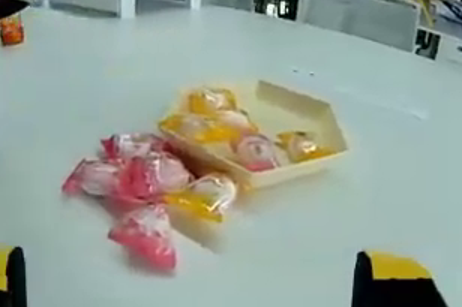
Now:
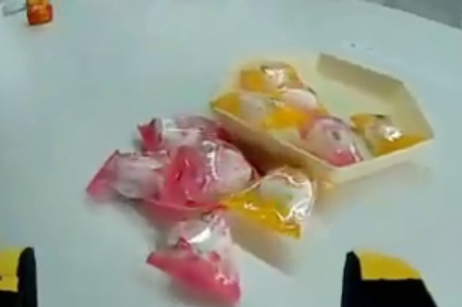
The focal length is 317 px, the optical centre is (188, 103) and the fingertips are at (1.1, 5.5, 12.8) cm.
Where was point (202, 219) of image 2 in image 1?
[148, 208]
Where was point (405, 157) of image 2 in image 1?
[321, 166]
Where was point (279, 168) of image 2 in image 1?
[210, 173]
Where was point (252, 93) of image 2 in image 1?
[193, 115]
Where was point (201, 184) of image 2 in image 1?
[148, 185]
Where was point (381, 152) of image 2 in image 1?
[298, 161]
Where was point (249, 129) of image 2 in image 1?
[188, 144]
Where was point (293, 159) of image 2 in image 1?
[219, 167]
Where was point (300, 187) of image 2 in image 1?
[224, 187]
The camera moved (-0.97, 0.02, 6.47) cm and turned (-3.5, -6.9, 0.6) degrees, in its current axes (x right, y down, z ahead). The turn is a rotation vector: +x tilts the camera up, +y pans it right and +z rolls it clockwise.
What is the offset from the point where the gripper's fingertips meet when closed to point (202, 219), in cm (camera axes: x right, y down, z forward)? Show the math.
Same point in image 1: (148, 208)
Lens distortion: small
Corrected for the turn = (148, 208) rotated by (3.5, 6.9, -0.6) degrees = (188, 186)
Shift in y = 186 - 219 = -33 px
Pixels from centre = 186 - 103 = 83 px
Depth = (focal length * move down - pixels from centre * move ahead) / shift = (317 * 0.02 - 83 * 6.47) / (-33) = (6.34 - 537.01) / (-33) = -530.67 / (-33) = 16.1 cm
Right of the camera ≈ 0.7 cm
Down from the camera ≈ 6.2 cm
Offset = (right, down, depth) - fingertips = (0.7, 6.2, 16.1) - (1.1, 5.5, 12.8) = (-0.4, 0.7, 3.3) cm
Between the fingers? no
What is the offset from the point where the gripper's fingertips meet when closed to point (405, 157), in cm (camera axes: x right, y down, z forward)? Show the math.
Same point in image 1: (321, 166)
Lens distortion: too large to triangulate
Depth by eye ≈ 20.6 cm
Right of the camera ≈ 17.3 cm
Down from the camera ≈ 4.4 cm
Offset = (right, down, depth) - fingertips = (17.3, 4.4, 20.6) - (1.1, 5.5, 12.8) = (16.2, -1.1, 7.8) cm
Between the fingers? no
